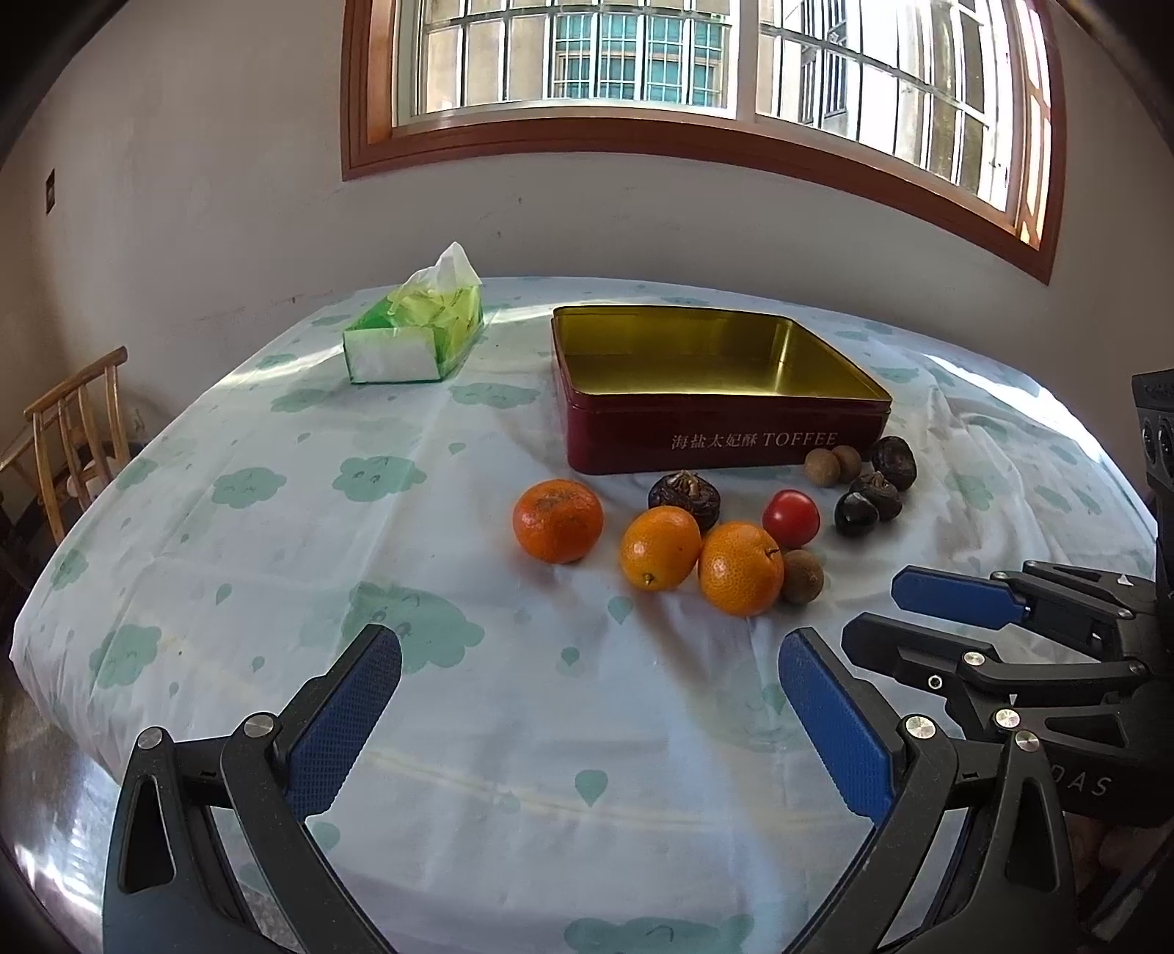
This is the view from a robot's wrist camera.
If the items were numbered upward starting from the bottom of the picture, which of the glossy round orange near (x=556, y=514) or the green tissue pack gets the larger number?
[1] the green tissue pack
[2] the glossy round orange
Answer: [1]
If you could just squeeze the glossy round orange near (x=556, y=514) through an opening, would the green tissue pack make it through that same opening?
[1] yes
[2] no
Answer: [2]
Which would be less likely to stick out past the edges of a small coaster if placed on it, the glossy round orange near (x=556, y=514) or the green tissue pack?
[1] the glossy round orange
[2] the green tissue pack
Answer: [1]
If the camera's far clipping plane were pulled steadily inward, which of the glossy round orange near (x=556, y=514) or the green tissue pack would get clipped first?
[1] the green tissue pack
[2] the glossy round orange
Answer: [1]
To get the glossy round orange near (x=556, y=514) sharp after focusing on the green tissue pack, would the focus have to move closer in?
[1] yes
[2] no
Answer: [1]
